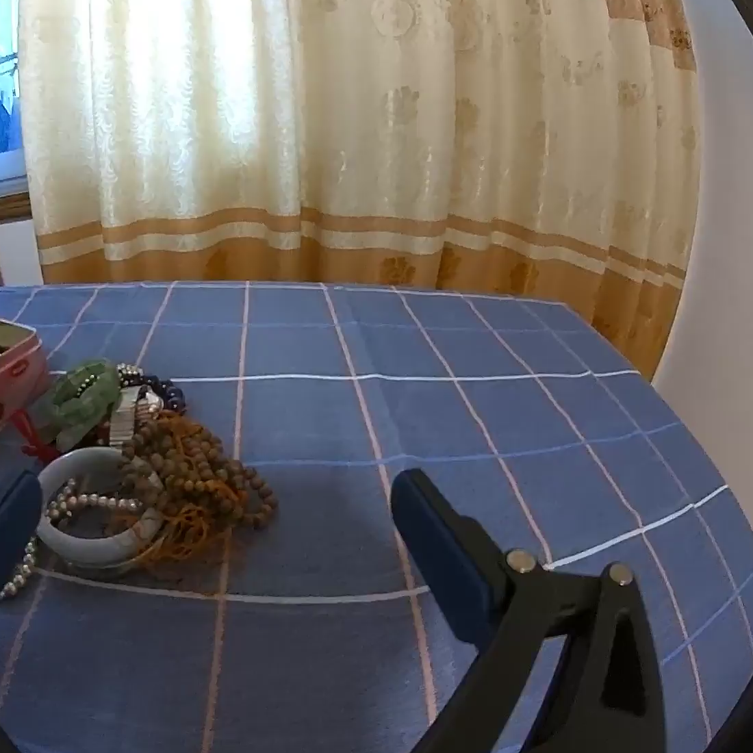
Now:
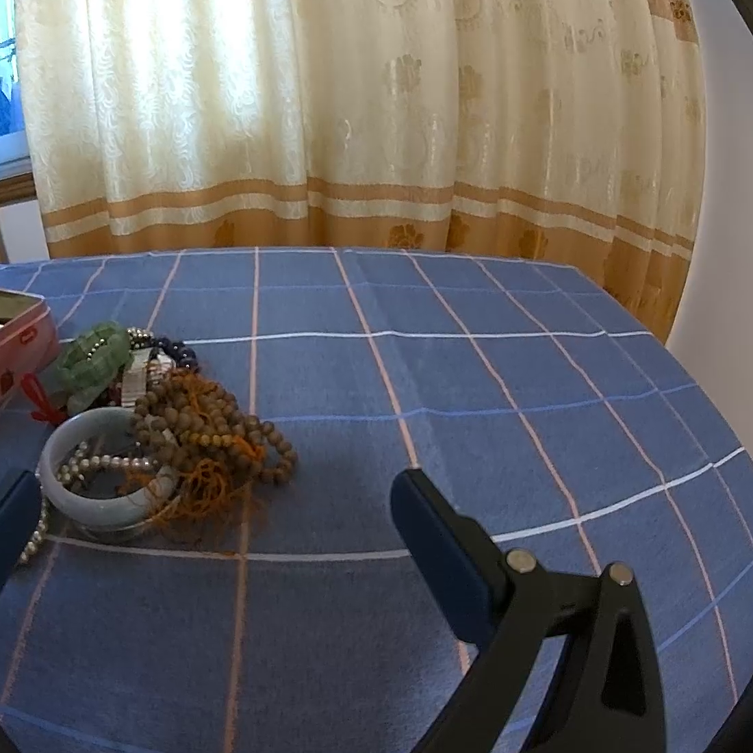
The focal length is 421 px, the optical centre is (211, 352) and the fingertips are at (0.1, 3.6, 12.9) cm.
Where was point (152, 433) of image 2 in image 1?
[138, 478]
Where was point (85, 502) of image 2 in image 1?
[72, 540]
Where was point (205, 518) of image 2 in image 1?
[187, 560]
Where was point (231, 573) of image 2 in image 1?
[209, 613]
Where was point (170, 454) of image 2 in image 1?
[155, 497]
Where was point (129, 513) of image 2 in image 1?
[114, 552]
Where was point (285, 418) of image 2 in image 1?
[267, 462]
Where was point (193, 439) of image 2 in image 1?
[177, 484]
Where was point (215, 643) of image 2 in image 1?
[193, 677]
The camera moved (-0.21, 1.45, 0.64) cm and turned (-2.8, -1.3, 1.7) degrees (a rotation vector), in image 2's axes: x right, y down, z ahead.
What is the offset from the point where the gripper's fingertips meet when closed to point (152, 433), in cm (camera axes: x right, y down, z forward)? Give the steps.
Match in image 1: (138, 478)
Lens distortion: too large to triangulate
Estimated depth ≈ 20.6 cm
Right of the camera = (x − centre x) × depth / focal length = (152 − 211) × 20.6 / 421 = -2.9 cm
Down from the camera = (y − centre y) × depth / focal length = (433 − 352) × 20.6 / 421 = 4.0 cm
Offset = (right, down, depth) − fingertips = (-2.9, 4.0, 20.6) − (0.1, 3.6, 12.9) = (-3.0, 0.4, 7.7) cm
If I closed now, would that point be between the fingertips? no
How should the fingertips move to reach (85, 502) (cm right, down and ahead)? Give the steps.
Match in image 1: (72, 540)
Lens distortion: too large to triangulate
Estimated depth ≈ 17.8 cm
Right of the camera ≈ -5.7 cm
Down from the camera ≈ 6.9 cm
Offset = (right, down, depth) − fingertips = (-5.7, 6.9, 17.8) − (0.1, 3.6, 12.9) = (-5.8, 3.3, 4.9) cm
If I closed now, would that point be between the fingertips? no
